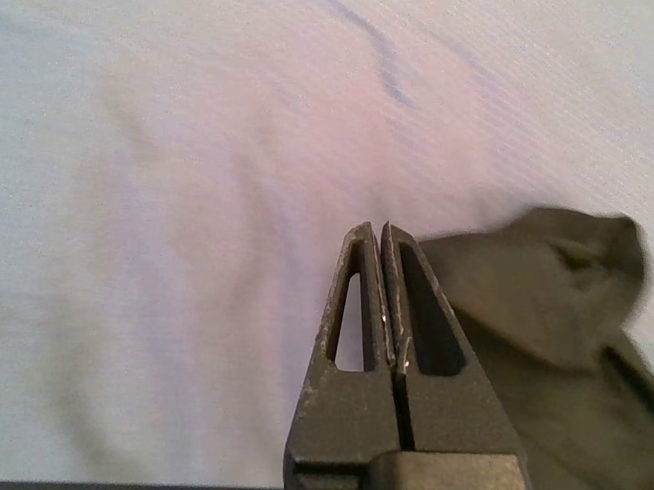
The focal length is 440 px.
The point at [364, 122] has a depth from the camera of 24.8 cm.
The distance separating the point at [385, 25] and the point at [467, 104] is roughly 7.2 cm.
The actual distance between the point at [364, 122] and the point at [206, 270] is close to 12.3 cm.
